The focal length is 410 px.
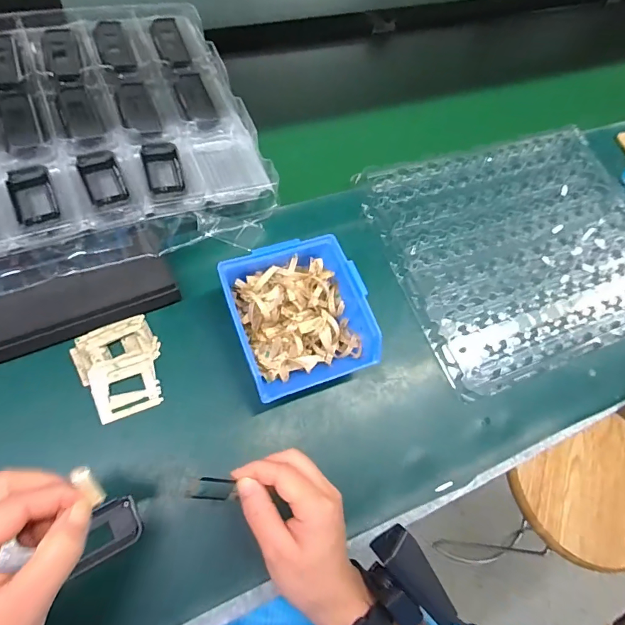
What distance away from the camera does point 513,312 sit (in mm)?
486

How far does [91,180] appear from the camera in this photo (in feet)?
1.28

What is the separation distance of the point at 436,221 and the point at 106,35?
0.45m

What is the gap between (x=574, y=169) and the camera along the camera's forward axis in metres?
0.60

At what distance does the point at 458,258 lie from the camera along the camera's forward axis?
0.50 meters

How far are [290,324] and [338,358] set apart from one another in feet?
0.19

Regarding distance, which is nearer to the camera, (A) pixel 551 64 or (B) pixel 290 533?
(B) pixel 290 533

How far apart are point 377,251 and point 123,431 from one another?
1.077 feet

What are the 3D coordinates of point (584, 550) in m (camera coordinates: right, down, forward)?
(0.445, 0.391, 0.685)

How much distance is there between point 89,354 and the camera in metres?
0.38

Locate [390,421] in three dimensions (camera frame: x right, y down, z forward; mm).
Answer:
(78, 110, 416)

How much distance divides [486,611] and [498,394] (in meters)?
0.92

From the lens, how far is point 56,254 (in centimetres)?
37.2

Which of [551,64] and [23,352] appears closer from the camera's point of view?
[23,352]

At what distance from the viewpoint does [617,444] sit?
780 mm

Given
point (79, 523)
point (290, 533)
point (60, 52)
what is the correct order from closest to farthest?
1. point (79, 523)
2. point (290, 533)
3. point (60, 52)

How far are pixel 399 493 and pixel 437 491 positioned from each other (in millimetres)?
37

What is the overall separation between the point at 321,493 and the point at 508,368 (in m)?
0.27

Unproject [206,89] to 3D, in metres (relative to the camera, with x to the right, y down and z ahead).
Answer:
(-0.125, -0.260, 0.477)

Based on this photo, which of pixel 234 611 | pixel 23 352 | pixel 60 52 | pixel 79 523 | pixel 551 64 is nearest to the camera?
pixel 79 523

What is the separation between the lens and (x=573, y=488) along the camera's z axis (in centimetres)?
72.8

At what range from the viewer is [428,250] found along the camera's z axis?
1.637 ft
